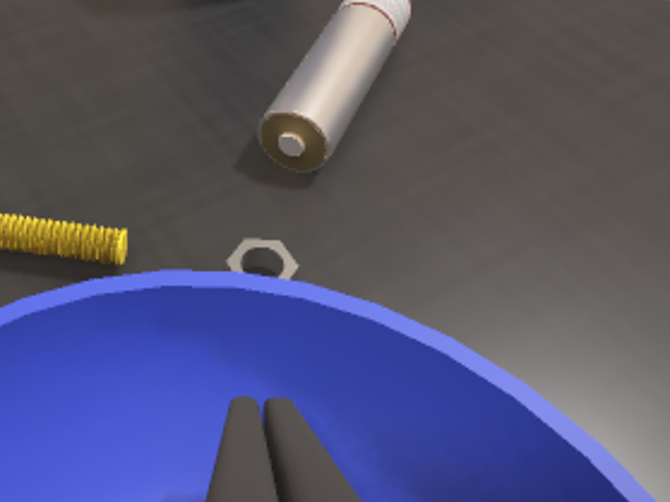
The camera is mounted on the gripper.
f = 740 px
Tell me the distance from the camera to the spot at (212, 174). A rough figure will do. Measured from the camera, the spot at (212, 174) is 7 in away.
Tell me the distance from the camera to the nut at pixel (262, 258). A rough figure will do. Measured from the camera, the nut at pixel (262, 258) is 6 in away.
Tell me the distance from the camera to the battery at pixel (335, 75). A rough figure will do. Measured from the camera, the battery at pixel (335, 75) is 7 in away.
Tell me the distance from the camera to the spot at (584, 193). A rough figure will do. Measured from the camera, the spot at (584, 193) is 8 in away.
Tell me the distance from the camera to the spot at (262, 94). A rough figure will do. Measured from the camera, the spot at (262, 94) is 8 in away.
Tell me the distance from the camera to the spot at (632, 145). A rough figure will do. Measured from the camera, the spot at (632, 145) is 8 in away.
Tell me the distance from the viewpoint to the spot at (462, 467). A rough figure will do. The picture puts the spot at (462, 467) at a depth of 5 in.
